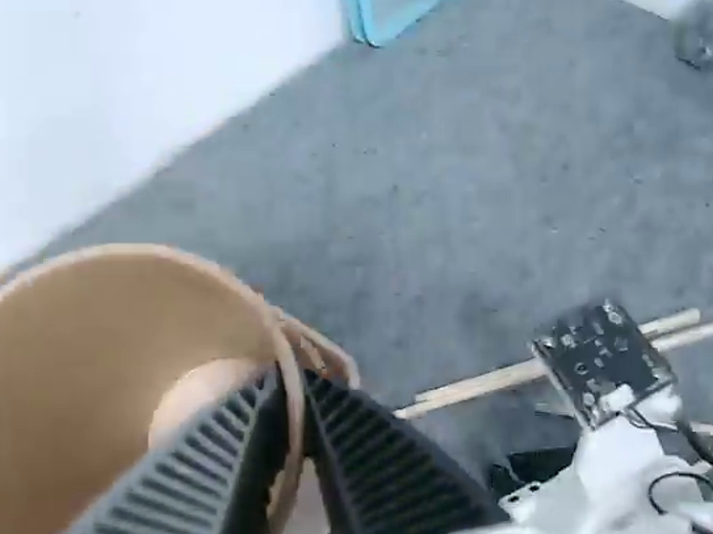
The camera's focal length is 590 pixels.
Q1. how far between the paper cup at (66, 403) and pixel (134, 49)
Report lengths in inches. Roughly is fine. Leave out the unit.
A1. 13

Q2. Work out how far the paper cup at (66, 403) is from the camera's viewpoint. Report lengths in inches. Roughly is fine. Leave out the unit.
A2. 6

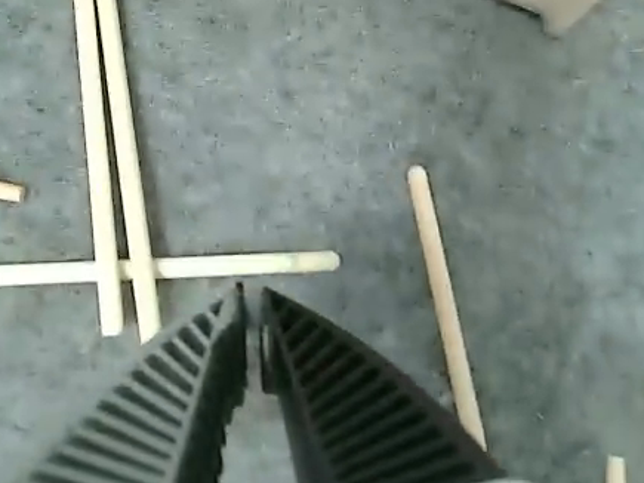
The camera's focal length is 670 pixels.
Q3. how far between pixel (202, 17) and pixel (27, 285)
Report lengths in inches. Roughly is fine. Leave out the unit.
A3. 4

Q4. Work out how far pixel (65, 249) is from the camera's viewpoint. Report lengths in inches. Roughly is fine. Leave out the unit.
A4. 7

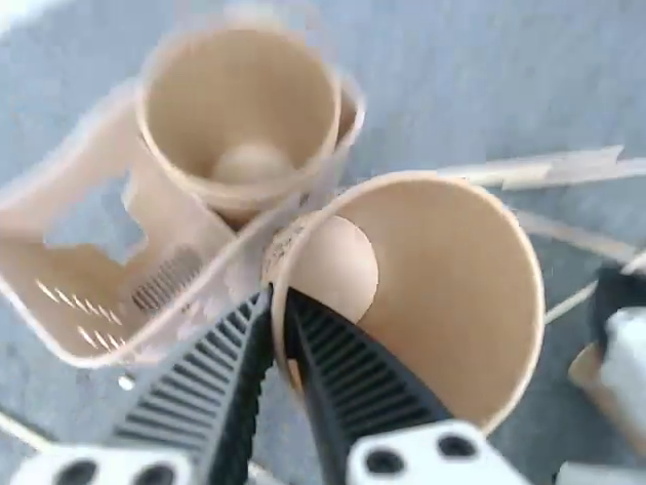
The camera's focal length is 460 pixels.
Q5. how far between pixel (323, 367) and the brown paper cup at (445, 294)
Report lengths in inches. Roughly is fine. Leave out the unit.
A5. 4

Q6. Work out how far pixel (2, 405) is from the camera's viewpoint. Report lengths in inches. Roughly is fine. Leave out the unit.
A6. 11

